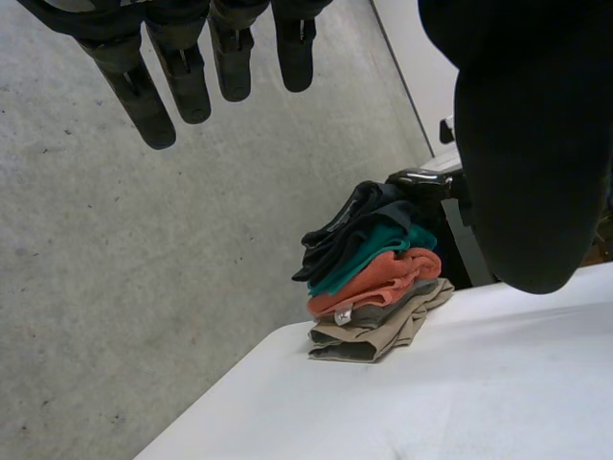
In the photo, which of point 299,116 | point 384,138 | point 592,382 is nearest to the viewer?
point 592,382

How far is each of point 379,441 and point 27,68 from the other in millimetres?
863

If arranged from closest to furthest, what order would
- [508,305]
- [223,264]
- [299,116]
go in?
1. [508,305]
2. [223,264]
3. [299,116]

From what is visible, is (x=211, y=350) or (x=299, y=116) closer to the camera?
(x=211, y=350)

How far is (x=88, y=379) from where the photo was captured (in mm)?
637

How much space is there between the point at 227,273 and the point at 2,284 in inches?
17.80

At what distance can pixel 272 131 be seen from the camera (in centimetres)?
125.6

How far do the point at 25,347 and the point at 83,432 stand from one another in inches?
6.63

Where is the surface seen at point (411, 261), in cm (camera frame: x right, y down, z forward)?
(17.1, 4.6, 62.0)

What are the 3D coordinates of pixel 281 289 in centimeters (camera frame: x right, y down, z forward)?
(-7.5, 16.2, 107.6)

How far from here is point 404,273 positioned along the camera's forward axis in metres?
0.604

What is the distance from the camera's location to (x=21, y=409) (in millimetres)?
559

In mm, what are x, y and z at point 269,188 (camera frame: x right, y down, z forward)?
(-117, -138, 1160)

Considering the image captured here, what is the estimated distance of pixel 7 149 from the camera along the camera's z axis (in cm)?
63.8

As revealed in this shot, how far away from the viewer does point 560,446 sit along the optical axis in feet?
1.082

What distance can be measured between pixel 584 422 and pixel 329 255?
0.402 metres

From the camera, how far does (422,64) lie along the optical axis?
239.4 cm

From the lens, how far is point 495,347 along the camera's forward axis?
0.507m

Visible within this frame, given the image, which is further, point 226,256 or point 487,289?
point 226,256

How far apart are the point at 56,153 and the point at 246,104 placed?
0.618 meters

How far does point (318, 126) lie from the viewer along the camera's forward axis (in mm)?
1508

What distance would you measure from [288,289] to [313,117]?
2.452 feet

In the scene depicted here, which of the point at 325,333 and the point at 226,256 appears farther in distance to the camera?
the point at 226,256
